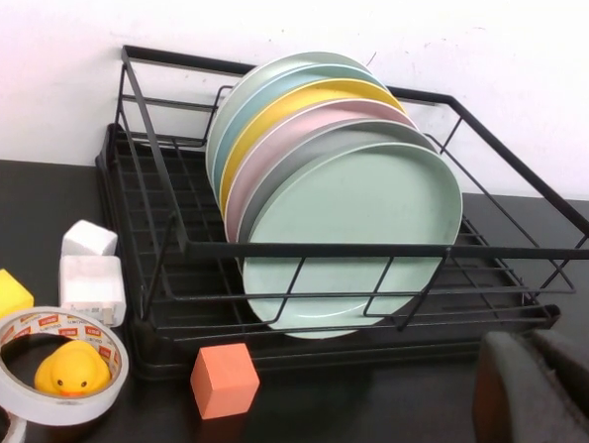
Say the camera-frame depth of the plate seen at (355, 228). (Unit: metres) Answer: 0.507 m
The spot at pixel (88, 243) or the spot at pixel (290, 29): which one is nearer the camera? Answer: the spot at pixel (88, 243)
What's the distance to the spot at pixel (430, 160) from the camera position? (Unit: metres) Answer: 0.481 m
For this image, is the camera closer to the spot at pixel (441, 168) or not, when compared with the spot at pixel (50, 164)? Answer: yes
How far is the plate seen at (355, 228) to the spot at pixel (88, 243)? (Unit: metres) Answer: 0.222 m
